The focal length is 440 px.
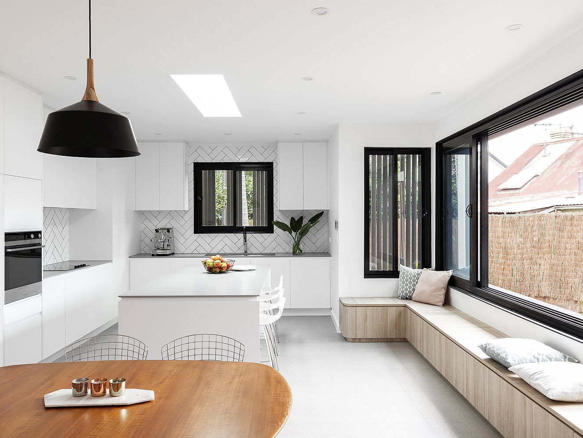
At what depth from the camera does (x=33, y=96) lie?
3.90 meters

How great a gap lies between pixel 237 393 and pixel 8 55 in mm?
2829

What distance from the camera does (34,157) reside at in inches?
154

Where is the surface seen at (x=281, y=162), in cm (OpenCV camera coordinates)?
(-14, -82, 644)

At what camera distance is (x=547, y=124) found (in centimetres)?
329

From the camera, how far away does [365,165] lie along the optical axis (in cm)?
527

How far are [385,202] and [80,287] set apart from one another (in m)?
3.60

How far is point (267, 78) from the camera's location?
360cm

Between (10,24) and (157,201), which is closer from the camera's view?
(10,24)

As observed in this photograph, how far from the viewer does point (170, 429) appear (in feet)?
4.99

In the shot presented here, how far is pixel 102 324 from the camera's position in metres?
5.51

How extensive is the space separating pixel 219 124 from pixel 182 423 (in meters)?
4.24

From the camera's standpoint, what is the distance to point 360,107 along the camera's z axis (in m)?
4.53

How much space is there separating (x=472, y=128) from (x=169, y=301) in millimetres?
3168

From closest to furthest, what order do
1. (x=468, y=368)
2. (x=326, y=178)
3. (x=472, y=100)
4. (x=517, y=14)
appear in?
(x=517, y=14) < (x=468, y=368) < (x=472, y=100) < (x=326, y=178)

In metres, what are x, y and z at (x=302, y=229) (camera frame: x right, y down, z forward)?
(0.17, 0.16, 6.49)

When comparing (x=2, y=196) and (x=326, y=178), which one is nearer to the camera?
(x=2, y=196)

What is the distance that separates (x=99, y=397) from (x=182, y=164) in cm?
496

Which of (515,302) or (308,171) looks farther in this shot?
(308,171)

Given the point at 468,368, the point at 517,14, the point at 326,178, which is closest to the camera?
the point at 517,14

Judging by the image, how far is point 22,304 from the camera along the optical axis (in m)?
3.74

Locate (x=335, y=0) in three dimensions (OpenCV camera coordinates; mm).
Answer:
(233, -1146, 2318)

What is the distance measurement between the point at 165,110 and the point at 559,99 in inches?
140
